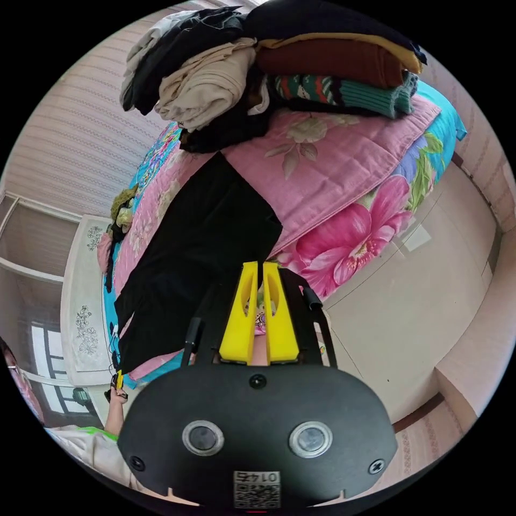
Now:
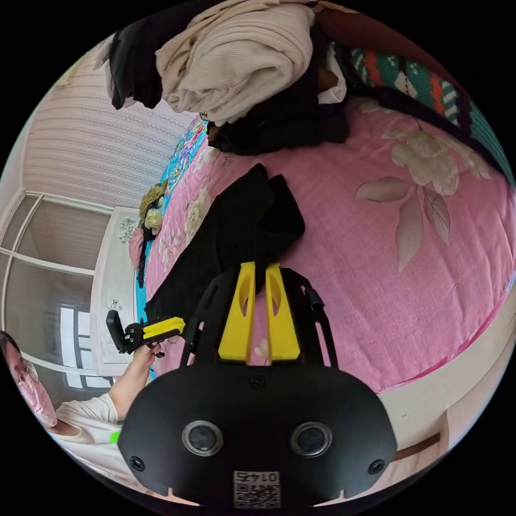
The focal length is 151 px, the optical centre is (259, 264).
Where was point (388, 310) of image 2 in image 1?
[283, 198]
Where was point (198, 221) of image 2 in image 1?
[168, 203]
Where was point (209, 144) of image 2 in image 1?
[181, 148]
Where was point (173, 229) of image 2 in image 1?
[144, 220]
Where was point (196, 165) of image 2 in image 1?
[167, 165]
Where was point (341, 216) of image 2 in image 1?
[255, 168]
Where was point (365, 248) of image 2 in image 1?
[267, 176]
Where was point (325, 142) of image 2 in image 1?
[254, 137]
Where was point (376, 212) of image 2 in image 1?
[273, 160]
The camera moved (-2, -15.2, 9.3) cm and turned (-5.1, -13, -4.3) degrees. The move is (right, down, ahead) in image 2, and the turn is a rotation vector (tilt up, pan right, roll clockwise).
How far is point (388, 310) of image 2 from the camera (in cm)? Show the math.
Same point in image 1: (283, 198)
Lens distortion: too large to triangulate
Depth by eye ≈ 9.7 cm
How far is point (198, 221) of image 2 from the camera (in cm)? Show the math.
Same point in image 1: (168, 203)
Lens distortion: too large to triangulate
Depth by eye ≈ 37.8 cm
